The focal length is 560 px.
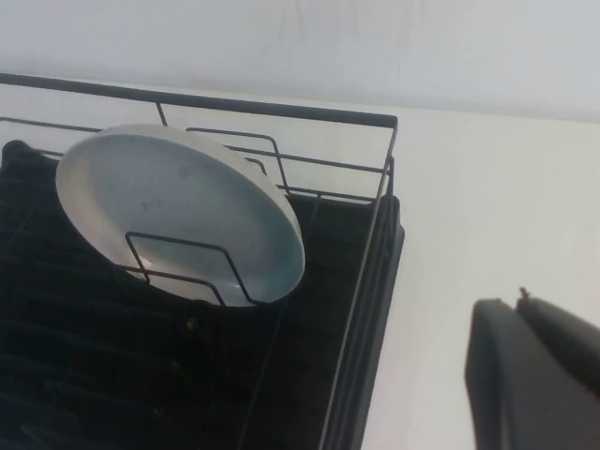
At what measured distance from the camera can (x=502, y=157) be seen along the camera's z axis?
0.577m

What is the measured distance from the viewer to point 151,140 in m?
0.362

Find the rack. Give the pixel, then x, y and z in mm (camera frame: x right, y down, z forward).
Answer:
(366, 282), at (58, 40, 443)

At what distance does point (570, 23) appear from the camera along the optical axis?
52.4 cm

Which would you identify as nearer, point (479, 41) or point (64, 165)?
point (64, 165)

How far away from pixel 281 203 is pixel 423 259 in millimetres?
188

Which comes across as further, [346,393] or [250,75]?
[250,75]

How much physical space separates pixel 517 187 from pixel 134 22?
0.446 meters

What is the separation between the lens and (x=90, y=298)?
503mm

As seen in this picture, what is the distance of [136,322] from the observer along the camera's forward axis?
1.580ft

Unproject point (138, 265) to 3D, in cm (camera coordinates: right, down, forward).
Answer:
(-12.9, 2.9, 47.5)

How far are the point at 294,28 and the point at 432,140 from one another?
18.5cm

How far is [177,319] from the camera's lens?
0.475 metres

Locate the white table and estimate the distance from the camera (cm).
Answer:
(469, 207), 54.1 cm

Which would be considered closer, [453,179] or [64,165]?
[64,165]

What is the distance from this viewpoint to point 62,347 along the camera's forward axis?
18.76 inches

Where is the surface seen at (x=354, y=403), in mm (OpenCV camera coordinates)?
(44, 122, 403)

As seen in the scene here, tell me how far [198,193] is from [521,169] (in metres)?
0.336

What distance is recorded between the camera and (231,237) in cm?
42.6
